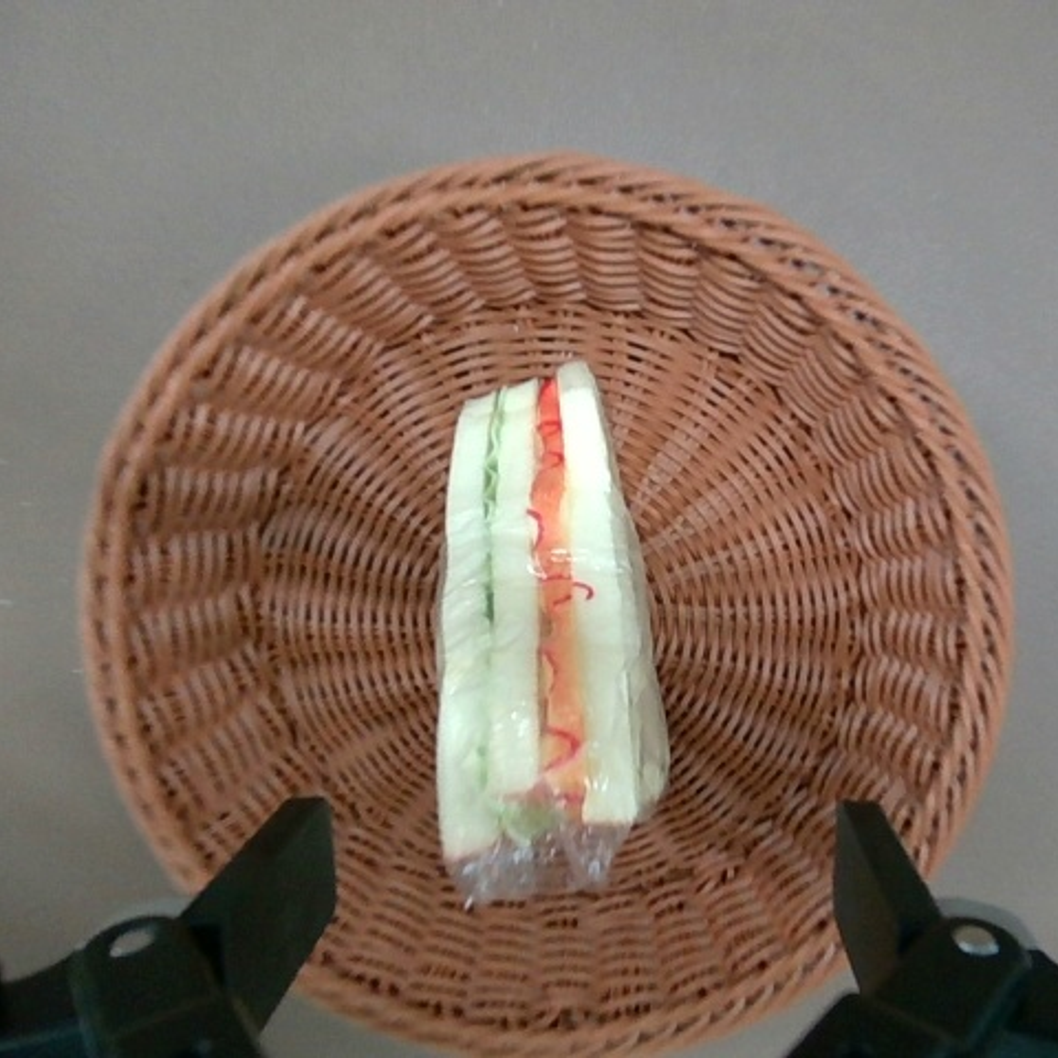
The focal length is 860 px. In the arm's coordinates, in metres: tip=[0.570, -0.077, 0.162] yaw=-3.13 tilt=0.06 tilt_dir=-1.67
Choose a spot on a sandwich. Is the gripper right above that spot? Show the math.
Sandwich: pixel (545, 640)
Going straight down, the gripper lands at: (600, 744)
Error right in the picture ≈ -0.015 m
Error up in the picture ≈ 0.021 m
Picture right, in the arm's axes = (cos(yaw), sin(yaw)) = (cos(-3.13), sin(-3.13)) = (-1.000, -0.012)
Picture up, in the arm's axes = (-sin(yaw), cos(yaw)) = (0.012, -1.000)
Move = error right * picture right + error up * picture up = -0.015 * (-1.000, -0.012) + 0.021 * (0.012, -1.000) = (0.015, -0.021) m
Goal = tip + move = (0.570, -0.077) + (0.015, -0.021) = (0.585, -0.098) m
Length of the move = sqrt(0.015^2 + (-0.021)^2) = 0.026 m
Lined up (within 0.02 m)? 0.026 >= 0.02, so no
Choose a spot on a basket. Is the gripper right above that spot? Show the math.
Basket: pixel (825, 353)
Going straight down, the gripper lands at: (600, 744)
Error right in the picture ≈ 0.068 m
Error up in the picture ≈ 0.098 m
Picture right, in the arm's axes = (cos(yaw), sin(yaw)) = (cos(-3.13), sin(-3.13)) = (-1.000, -0.012)
Picture up, in the arm's axes = (-sin(yaw), cos(yaw)) = (0.012, -1.000)
Move = error right * picture right + error up * picture up = 0.068 * (-1.000, -0.012) + 0.098 * (0.012, -1.000) = (-0.067, -0.099) m
Goal = tip + move = (0.570, -0.077) + (-0.067, -0.099) = (0.503, -0.176) m
Length of the move = sqrt((-0.067)^2 + (-0.099)^2) = 0.120 m
Lined up (within 0.02 m)? 0.120 >= 0.02, so no
